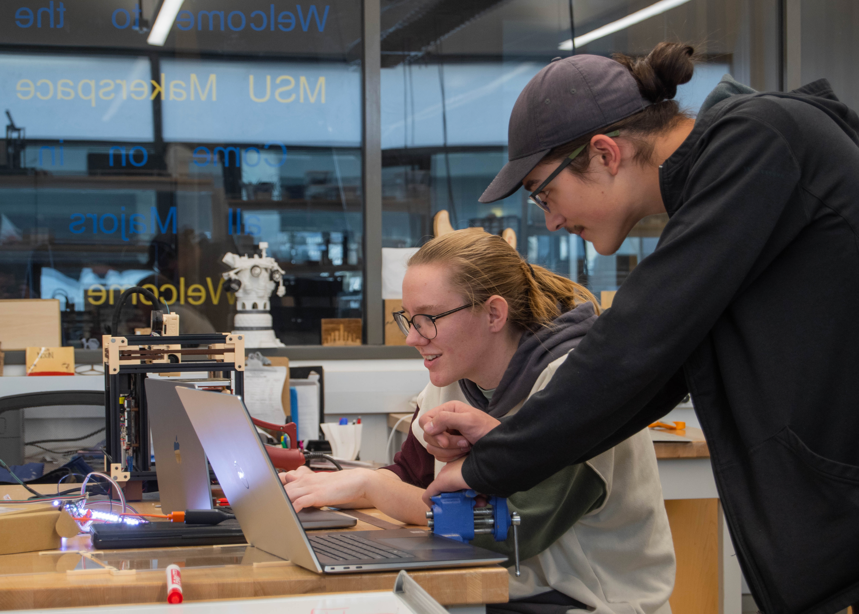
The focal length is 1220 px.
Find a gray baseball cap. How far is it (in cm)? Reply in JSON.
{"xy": [563, 113], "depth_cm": 140.7}
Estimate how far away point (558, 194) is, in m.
1.447
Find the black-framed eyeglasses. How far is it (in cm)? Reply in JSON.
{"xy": [556, 172], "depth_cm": 143.2}
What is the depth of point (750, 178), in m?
1.214
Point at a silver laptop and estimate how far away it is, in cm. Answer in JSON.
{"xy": [279, 512], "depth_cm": 128.7}
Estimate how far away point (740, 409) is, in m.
1.248
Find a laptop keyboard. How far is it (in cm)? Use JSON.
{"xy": [352, 548], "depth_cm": 136.0}
